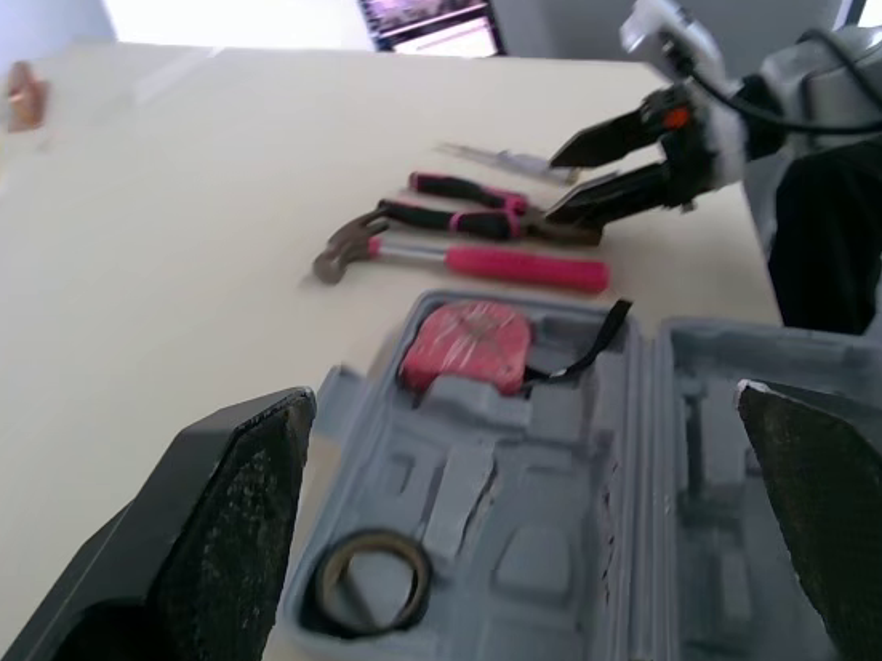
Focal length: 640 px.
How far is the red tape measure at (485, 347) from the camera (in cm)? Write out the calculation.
Physical span ≈ 5.9 cm
Endpoints: (409, 344), (529, 349)
Apparent span = √((529 - 409)² + (349 - 344)²) = 120 px
Distance = focal length × physical span / apparent span = 640 × 5.9 / 120 = 31.5 cm
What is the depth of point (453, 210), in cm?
44.7
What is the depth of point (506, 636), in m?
0.206
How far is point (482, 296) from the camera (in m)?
0.344
